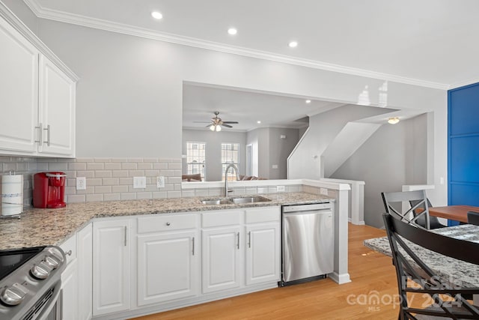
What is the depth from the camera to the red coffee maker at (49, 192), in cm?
200.4
